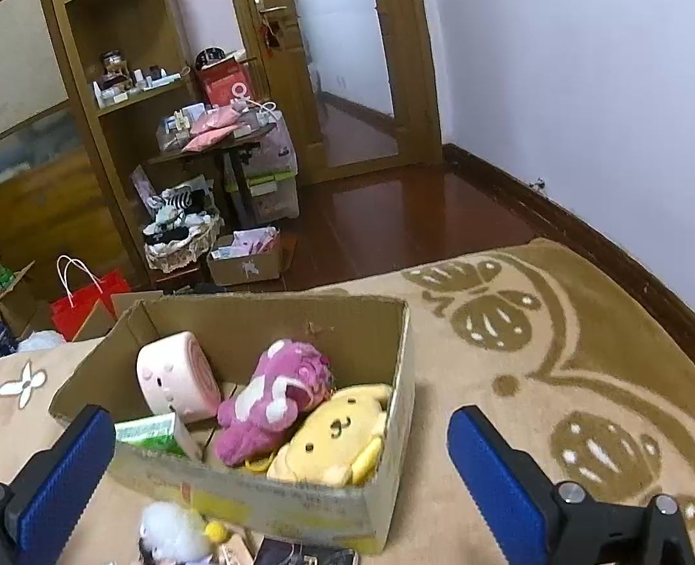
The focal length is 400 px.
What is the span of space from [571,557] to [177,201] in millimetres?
1460

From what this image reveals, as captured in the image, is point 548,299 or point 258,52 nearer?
point 548,299

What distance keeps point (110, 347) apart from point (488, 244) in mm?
1362

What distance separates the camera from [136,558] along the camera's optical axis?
22.1cm

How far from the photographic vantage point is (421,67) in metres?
1.80

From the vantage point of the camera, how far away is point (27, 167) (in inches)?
42.97

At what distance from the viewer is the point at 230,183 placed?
1.53m

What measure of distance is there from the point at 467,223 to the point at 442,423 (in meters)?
1.37

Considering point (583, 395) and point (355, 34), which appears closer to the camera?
point (583, 395)

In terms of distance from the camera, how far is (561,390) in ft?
1.01

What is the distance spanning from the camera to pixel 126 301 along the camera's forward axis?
877mm

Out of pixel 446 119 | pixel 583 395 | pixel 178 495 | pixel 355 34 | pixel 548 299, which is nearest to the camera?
pixel 178 495

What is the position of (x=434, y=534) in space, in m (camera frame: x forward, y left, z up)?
(0.229, -0.067, -0.171)

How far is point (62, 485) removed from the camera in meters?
0.06

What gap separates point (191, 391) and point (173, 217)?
3.647 feet

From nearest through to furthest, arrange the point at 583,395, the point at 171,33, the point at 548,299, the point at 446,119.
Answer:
1. the point at 583,395
2. the point at 548,299
3. the point at 171,33
4. the point at 446,119

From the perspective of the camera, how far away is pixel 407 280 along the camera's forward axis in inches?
18.56

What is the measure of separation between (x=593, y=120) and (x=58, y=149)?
1852 millimetres

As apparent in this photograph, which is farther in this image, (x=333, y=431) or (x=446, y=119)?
(x=446, y=119)

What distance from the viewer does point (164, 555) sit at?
0.649 ft

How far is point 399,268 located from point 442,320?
0.95 metres

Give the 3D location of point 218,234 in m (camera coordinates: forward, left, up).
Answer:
(1.393, 0.471, 0.181)

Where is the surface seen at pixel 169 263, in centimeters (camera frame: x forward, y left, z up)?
(122.9, 59.2, 6.7)
